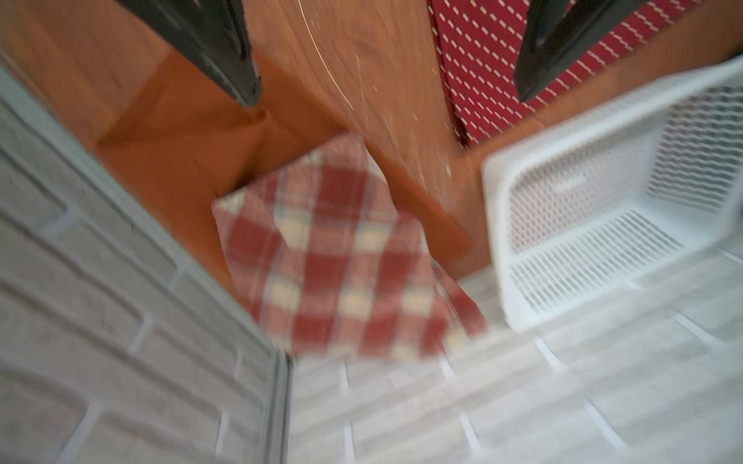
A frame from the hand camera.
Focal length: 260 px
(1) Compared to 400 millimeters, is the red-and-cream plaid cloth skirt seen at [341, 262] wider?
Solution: nope
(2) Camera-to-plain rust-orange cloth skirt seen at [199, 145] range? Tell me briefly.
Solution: Roughly 265 millimeters.
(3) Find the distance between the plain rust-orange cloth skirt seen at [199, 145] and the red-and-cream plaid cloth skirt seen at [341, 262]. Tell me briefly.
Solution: About 189 millimeters, straight-line.
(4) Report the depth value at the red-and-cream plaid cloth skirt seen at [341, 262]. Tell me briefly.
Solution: About 322 millimeters from the camera.
